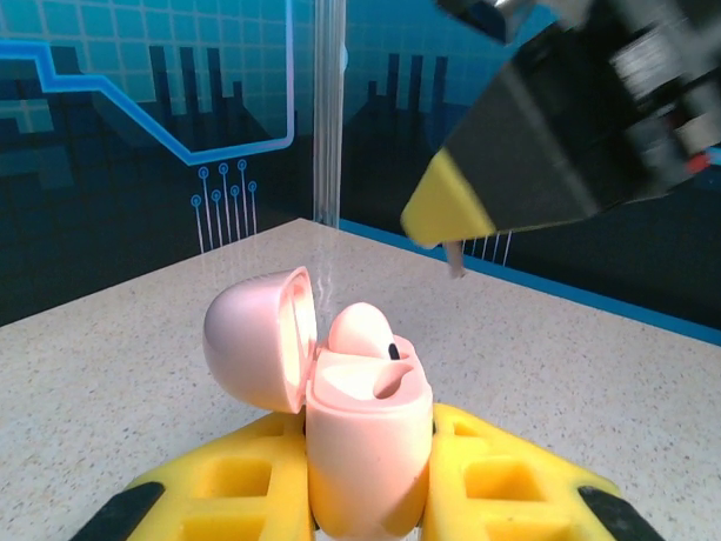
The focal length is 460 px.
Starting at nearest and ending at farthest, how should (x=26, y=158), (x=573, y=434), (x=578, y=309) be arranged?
(x=573, y=434), (x=26, y=158), (x=578, y=309)

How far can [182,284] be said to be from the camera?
62.6 cm

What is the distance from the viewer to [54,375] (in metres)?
0.446

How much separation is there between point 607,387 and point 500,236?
0.324 m

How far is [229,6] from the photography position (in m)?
0.638

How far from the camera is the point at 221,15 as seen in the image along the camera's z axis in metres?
0.633

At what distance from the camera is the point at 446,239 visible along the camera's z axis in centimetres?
17.6

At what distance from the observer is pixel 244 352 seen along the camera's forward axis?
0.228ft

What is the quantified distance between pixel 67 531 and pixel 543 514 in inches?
14.19

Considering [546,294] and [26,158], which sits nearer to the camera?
[26,158]

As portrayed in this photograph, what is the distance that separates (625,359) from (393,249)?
0.377 m

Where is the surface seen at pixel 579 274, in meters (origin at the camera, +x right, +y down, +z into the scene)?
(0.328, 0.006, 0.683)

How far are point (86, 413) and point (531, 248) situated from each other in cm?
61.8

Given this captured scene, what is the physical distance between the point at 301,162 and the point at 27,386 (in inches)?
21.96

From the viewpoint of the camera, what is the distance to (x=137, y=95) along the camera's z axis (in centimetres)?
57.2

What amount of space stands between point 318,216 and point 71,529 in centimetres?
68.0

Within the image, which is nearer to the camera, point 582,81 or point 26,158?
point 582,81

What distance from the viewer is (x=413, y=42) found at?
2.350ft

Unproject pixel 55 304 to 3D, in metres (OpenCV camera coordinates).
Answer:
(-0.376, 0.041, 0.561)

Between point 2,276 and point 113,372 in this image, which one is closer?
point 113,372

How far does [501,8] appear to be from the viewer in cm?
17.2

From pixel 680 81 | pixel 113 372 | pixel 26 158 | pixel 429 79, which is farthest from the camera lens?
pixel 429 79

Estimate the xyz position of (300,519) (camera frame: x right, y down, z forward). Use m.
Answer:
(-0.008, 0.033, 0.061)
